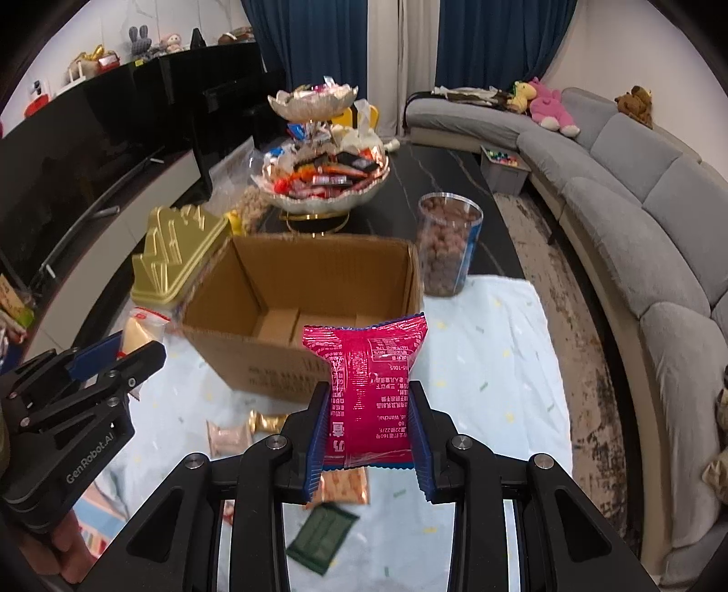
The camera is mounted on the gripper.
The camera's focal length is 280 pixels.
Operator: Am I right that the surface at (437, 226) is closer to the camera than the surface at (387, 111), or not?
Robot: yep
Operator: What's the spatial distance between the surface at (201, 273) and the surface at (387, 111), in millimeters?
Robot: 2336 millimetres
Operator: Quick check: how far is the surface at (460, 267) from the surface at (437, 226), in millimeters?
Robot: 78 millimetres
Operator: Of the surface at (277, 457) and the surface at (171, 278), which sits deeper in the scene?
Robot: the surface at (171, 278)
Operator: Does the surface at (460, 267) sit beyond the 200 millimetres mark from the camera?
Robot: yep
